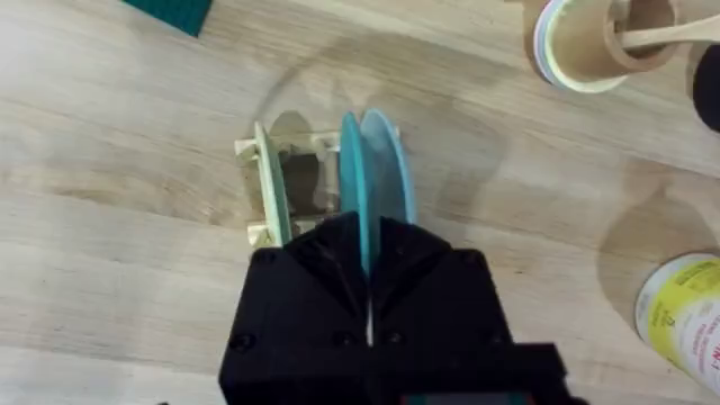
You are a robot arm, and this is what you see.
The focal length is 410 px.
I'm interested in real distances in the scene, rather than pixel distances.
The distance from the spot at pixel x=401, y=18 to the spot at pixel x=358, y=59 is 4.5 cm.
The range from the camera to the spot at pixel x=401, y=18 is 31.7 cm.
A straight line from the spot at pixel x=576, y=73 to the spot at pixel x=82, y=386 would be 47.7 cm long.
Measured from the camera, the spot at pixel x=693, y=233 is 38.8 cm away.
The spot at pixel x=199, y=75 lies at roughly 30.9 cm from the camera.
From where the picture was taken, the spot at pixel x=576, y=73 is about 30.9 cm away.
